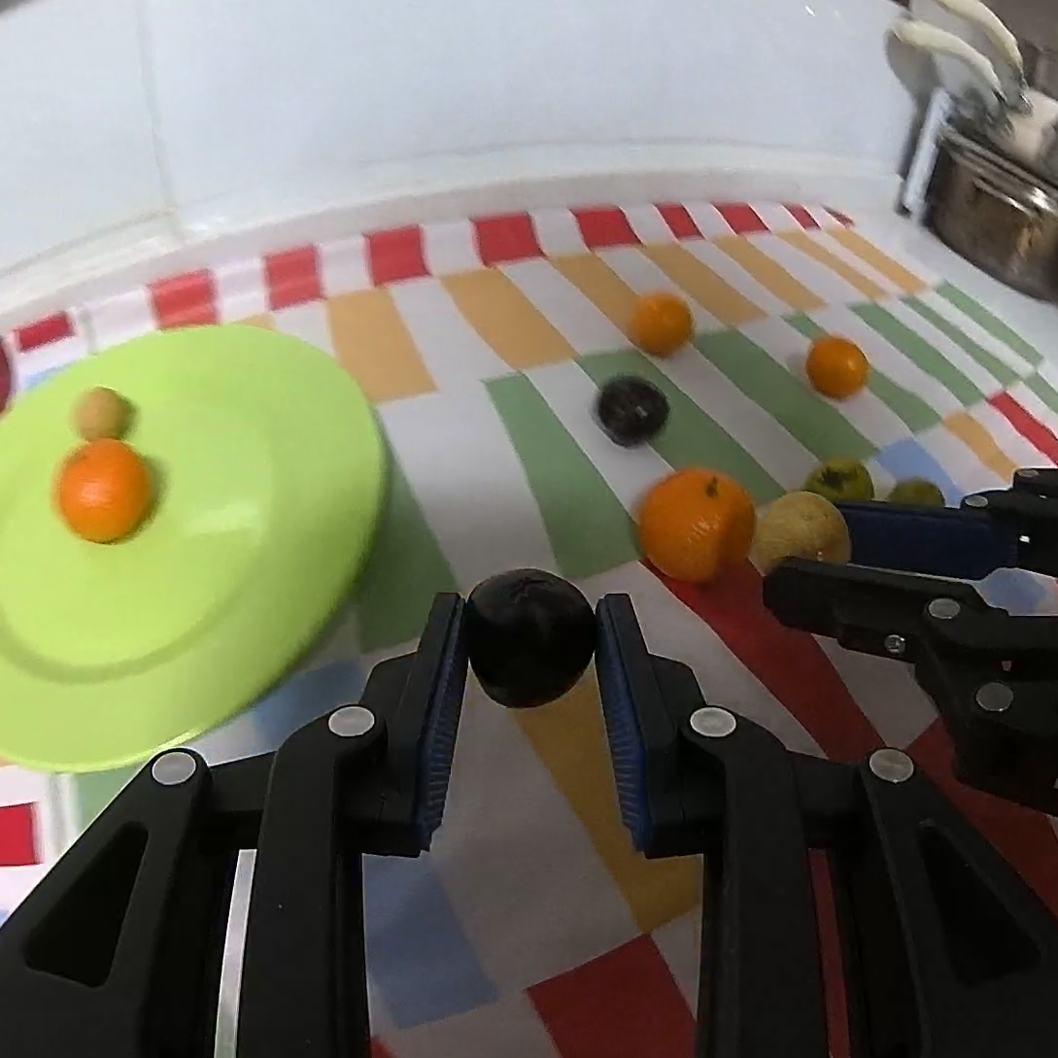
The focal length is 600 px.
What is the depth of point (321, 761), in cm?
7.1
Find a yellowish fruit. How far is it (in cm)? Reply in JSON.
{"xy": [804, 525], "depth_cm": 14.2}
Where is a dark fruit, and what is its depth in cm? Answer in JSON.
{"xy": [529, 625], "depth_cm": 11.1}
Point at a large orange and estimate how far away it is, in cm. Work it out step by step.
Location: (696, 516)
Opposite edges: (682, 579), (709, 470)
Size in the image = sqrt((709 - 682)^2 + (579 - 470)^2) = 112 px
Physical size: about 3.6 cm
Distance from the camera = focal length * physical size / size in the image = 600 * 3.6 / 112 = 19.3 cm
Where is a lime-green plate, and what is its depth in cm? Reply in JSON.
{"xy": [64, 651], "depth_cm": 15.1}
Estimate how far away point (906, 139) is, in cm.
51.5
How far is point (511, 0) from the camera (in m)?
0.286
